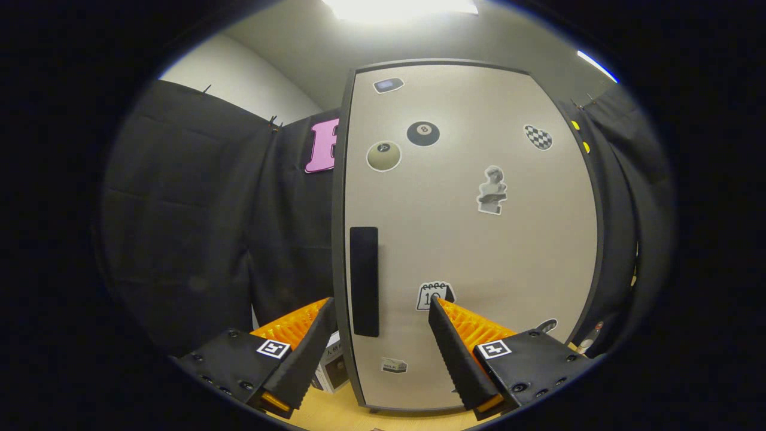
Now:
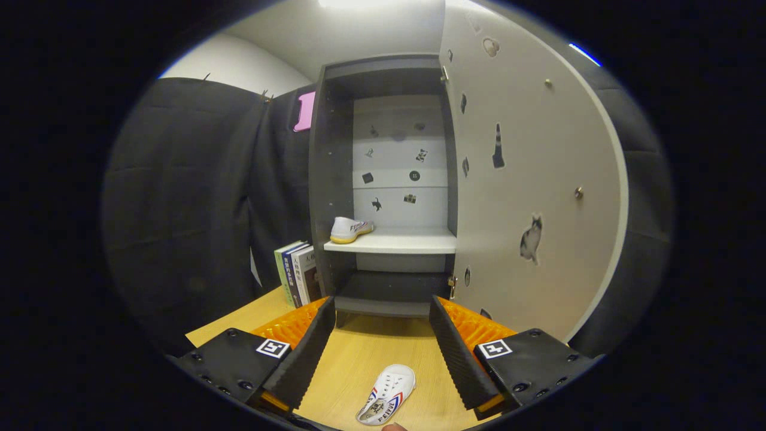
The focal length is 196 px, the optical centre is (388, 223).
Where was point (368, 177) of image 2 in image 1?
hidden
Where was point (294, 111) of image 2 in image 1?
[306, 145]
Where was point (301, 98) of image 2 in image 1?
[315, 128]
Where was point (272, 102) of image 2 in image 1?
[280, 131]
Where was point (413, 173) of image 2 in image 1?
hidden
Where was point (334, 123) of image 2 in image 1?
hidden
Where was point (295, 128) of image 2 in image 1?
[307, 168]
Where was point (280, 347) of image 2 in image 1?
on the gripper
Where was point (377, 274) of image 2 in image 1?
hidden
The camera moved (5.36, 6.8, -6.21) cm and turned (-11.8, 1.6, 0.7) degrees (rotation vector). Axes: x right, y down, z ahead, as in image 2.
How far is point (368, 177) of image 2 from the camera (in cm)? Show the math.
Match in image 1: hidden, so can't triangulate
Estimated depth ≈ 69.0 cm
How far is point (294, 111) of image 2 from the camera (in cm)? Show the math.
Match in image 1: (306, 145)
Lens distortion: too large to triangulate
Estimated depth ≈ 83.0 cm
